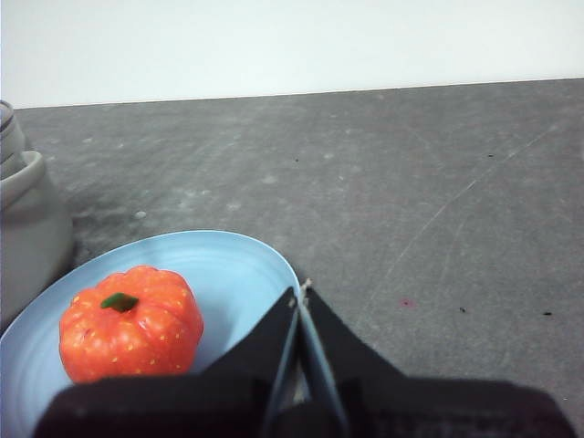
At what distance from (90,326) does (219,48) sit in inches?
25.21

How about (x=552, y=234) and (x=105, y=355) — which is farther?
(x=552, y=234)

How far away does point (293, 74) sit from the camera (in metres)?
0.75

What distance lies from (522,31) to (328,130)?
343mm

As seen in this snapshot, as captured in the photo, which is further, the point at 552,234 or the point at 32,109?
the point at 32,109

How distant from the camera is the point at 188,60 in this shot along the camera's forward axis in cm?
77.4

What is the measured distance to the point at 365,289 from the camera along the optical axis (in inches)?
12.15

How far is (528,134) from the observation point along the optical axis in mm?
495

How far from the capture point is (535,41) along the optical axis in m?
0.64

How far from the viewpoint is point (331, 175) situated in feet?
1.54

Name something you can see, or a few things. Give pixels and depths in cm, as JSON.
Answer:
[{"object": "blue plate", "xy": [237, 274], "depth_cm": 33.3}]

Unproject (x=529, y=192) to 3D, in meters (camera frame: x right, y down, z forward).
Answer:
(0.217, -0.023, 0.390)

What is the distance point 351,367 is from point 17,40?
100.9 cm

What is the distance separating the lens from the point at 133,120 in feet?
2.39

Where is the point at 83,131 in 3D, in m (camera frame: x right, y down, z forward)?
(-0.370, -0.147, 0.709)

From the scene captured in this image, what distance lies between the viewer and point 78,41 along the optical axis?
2.613 feet

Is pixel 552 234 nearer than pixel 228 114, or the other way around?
pixel 552 234

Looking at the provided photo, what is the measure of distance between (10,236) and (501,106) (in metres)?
0.59
